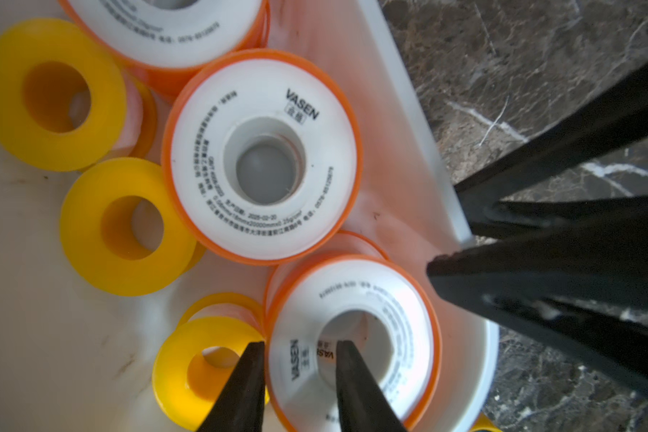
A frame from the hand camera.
Query: To put the sealing tape spool at pixel (260, 104) where the white storage box at pixel (58, 345) is, should it go right or left in the photo?
Options: right | left
Result: left
Query: Is the plain yellow spool at pixel (118, 266) to the right of the robot's fingers?
Options: Yes | No
Result: No
Query: On screen, relative to the white storage box at pixel (58, 345), is the plain yellow spool at pixel (118, 266) up or down?
Options: down | up
Result: up
